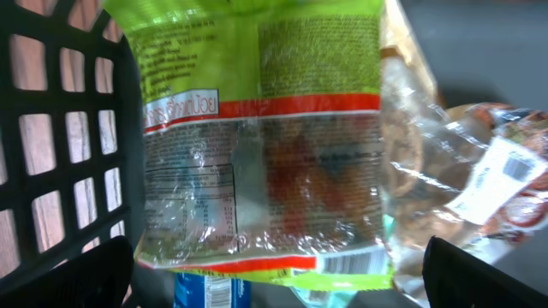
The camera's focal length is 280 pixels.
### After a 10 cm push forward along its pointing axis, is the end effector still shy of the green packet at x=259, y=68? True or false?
False.

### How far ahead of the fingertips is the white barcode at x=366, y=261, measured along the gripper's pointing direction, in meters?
0.032 m.

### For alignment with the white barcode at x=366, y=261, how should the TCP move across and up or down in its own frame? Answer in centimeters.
4.6 cm to the right and 3.9 cm down.

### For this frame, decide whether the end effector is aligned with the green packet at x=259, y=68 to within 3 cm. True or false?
False.

